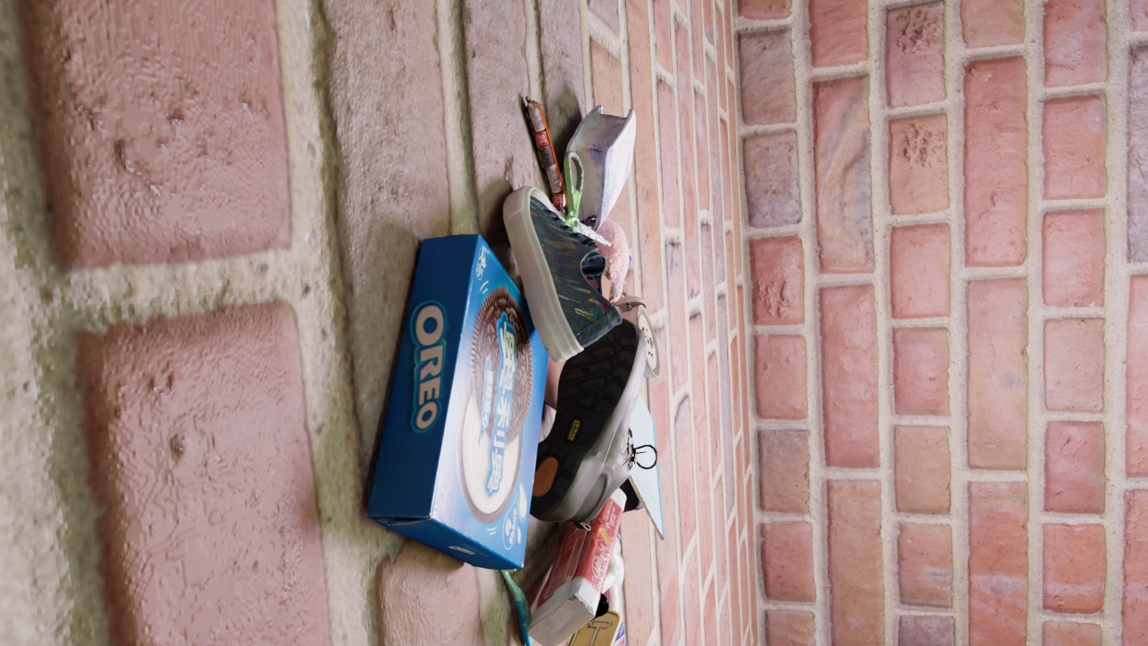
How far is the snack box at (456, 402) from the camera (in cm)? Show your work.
Edges: (482, 237), (444, 552)
Real size: about 27.2 cm
Size in pixels = sqrt((482 - 444)^2 + (552 - 237)^2) = 317 px
Focal length: about 820 px
Distance = focal length * real size / size in pixels = 820 * 27.2 / 317 = 70.4 cm
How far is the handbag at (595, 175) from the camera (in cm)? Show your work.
Edges: (601, 107), (584, 224)
Real size: about 15.5 cm
Size in pixels = sqrt((601 - 584)^2 + (224 - 107)^2) = 118 px
Distance = focal length * real size / size in pixels = 820 * 15.5 / 118 = 107.7 cm
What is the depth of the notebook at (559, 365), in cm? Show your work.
Edges: (591, 280), (546, 404)
Real size: about 15.6 cm
Size in pixels = sqrt((591 - 546)^2 + (404 - 280)^2) = 132 px
Distance = focal length * real size / size in pixels = 820 * 15.6 / 132 = 96.9 cm
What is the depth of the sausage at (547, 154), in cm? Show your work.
Edges: (527, 97), (564, 211)
Real size: about 13.9 cm
Size in pixels = sqrt((564 - 527)^2 + (211 - 97)^2) = 120 px
Distance = focal length * real size / size in pixels = 820 * 13.9 / 120 = 95.0 cm
